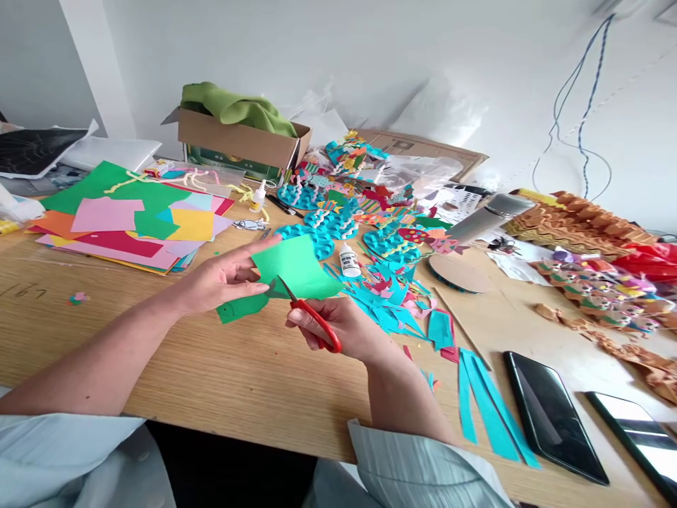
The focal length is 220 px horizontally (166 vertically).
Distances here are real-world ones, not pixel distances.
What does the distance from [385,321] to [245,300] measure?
0.861 feet

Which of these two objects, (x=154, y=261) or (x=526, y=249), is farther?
(x=526, y=249)

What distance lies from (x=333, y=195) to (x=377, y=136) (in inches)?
22.97

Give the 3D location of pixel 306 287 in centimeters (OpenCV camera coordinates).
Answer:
(-4.1, 5.7, 28.8)

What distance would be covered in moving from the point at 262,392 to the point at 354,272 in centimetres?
29.7

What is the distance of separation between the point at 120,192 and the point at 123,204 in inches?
2.46

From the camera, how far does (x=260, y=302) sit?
24.8 cm

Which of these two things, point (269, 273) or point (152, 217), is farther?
point (152, 217)

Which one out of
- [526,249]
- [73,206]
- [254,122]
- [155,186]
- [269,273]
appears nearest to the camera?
[269,273]

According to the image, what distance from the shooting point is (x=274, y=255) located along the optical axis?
268 mm

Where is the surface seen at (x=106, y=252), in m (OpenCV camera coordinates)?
(-0.361, -0.004, 0.258)

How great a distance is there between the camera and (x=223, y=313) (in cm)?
23.5

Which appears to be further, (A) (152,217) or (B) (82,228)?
(A) (152,217)

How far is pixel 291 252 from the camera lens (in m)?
0.300

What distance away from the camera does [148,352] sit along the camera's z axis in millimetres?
176

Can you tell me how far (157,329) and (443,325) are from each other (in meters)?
0.456

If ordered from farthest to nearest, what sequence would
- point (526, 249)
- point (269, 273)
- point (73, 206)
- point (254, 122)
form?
point (526, 249), point (254, 122), point (73, 206), point (269, 273)

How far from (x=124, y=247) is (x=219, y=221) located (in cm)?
18.9

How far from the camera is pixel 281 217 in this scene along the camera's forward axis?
53.6 centimetres

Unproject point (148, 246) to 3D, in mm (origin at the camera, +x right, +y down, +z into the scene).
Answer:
(-318, -18, 301)

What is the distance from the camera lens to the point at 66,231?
248mm

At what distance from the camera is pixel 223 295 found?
200mm

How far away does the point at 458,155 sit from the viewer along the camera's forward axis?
2.973ft
